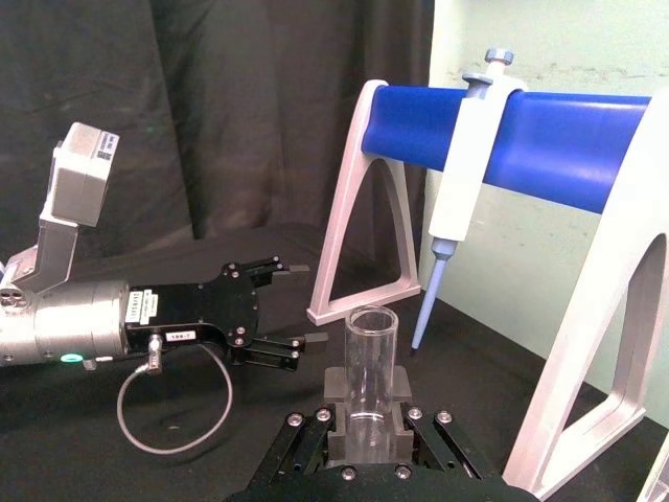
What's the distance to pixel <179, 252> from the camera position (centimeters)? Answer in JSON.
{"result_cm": 69.3}
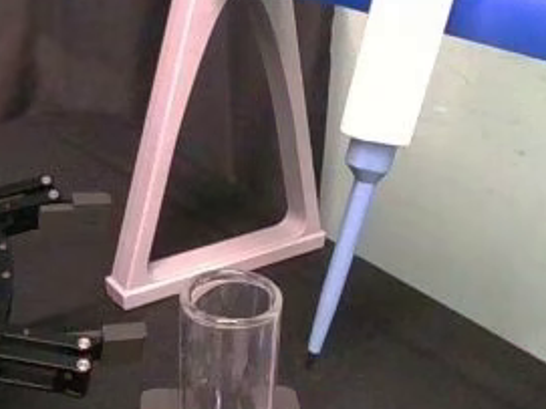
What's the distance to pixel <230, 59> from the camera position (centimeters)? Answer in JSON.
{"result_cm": 86.4}
